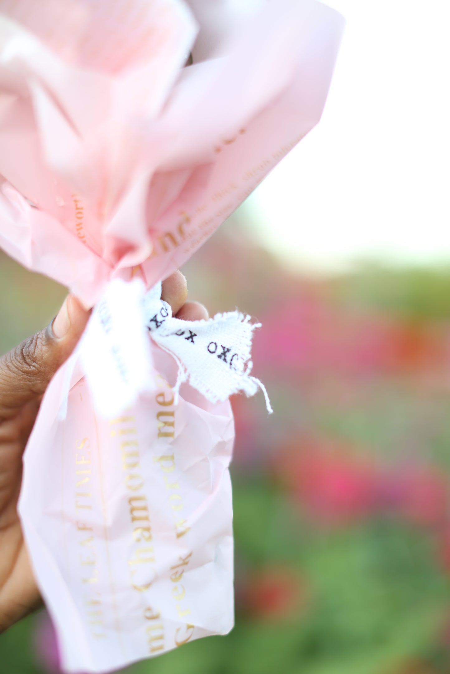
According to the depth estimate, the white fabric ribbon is 29.1 centimetres from the camera.
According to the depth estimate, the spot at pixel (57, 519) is 28.0 centimetres from the camera.
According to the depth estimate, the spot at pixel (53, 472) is 28.3 centimetres from the camera.
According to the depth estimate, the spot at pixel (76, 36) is 25.5 centimetres from the camera.
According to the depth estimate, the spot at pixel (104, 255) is 27.9 centimetres from the camera.
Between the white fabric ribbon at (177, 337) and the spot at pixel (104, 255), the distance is 4.3 centimetres.
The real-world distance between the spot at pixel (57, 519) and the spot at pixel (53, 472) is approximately 1.8 centimetres.
